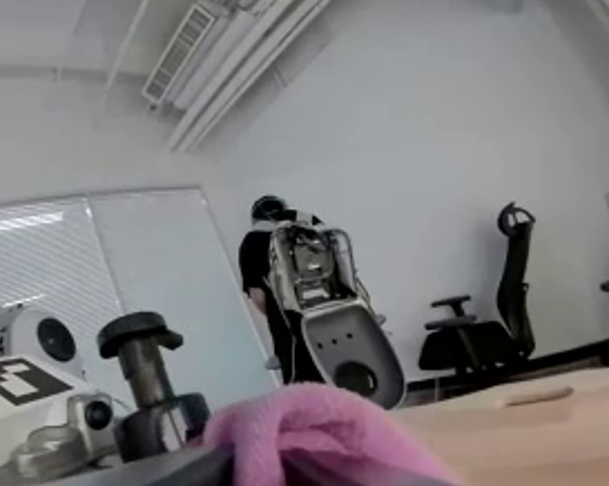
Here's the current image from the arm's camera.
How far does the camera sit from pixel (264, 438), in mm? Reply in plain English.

Looking through the camera, pixel (264, 438) is about 90 mm away.

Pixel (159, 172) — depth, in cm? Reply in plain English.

Measured from the camera, pixel (159, 172) is 273.5 cm away.

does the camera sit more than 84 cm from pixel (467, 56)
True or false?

True

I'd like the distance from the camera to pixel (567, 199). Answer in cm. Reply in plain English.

Pixel (567, 199) appears at a camera distance of 161.6 cm.

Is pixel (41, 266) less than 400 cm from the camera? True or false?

True

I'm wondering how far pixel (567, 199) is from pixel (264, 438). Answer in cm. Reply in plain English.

Straight-line distance, pixel (264, 438) to pixel (567, 199): 211.0 cm.

